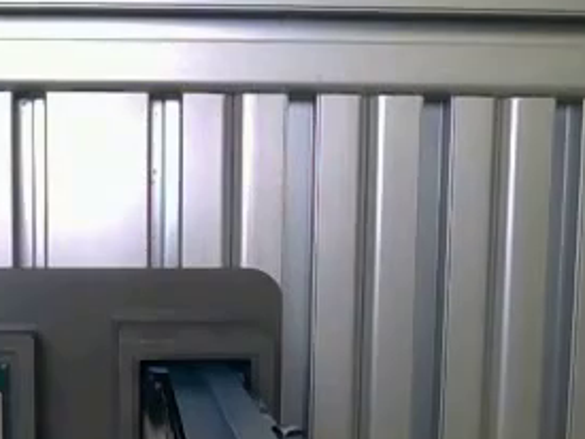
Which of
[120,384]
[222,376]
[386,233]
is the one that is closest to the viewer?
[222,376]

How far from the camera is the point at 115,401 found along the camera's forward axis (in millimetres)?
230

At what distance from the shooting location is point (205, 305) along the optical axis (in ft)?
0.77

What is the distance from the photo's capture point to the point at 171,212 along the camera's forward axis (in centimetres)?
24.3

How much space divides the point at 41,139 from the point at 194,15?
0.06 metres

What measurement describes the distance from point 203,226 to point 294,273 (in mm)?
31

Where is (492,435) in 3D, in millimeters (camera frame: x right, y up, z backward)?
(60, -66, -264)

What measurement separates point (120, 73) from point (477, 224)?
0.377ft

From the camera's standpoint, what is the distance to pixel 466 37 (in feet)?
0.86

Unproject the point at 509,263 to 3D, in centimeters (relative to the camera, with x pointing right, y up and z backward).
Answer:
(6.4, -1.4, -26.4)

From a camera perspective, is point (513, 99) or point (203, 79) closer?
point (203, 79)

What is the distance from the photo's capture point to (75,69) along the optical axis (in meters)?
0.24

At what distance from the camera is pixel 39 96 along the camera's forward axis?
0.24 m

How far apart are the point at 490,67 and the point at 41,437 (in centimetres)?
17.0

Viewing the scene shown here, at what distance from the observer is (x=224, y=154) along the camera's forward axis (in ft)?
0.81

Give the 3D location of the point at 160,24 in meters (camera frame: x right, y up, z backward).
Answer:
(-0.038, 0.056, -0.243)

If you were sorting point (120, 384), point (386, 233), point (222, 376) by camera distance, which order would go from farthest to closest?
point (386, 233)
point (120, 384)
point (222, 376)

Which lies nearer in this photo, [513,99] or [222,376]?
[222,376]

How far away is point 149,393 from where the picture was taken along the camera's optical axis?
217 mm

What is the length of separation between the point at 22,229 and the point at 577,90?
0.17 m

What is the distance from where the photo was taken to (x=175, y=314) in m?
0.23

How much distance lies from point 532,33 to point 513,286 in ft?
0.25
